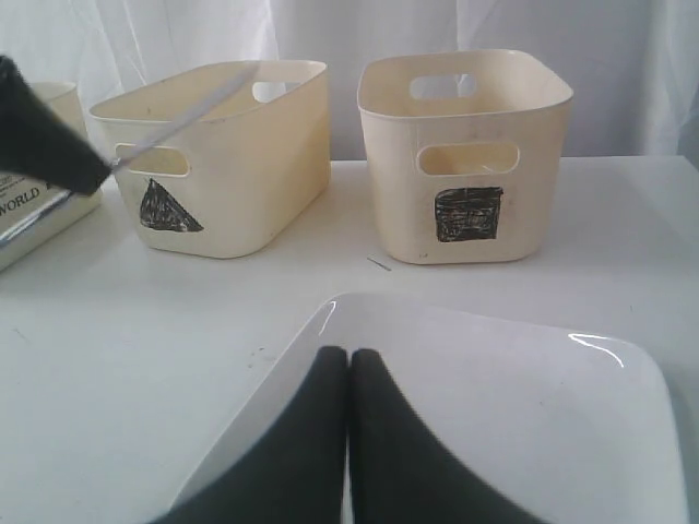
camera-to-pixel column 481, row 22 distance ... 69 centimetres
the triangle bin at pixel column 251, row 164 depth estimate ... 48 centimetres
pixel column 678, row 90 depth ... 71 centimetres
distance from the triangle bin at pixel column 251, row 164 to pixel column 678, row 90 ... 58 centimetres
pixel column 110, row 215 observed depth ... 65 centimetres
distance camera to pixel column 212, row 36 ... 73 centimetres
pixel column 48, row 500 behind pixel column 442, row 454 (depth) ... 23 centimetres
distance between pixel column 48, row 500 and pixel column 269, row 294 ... 22 centimetres
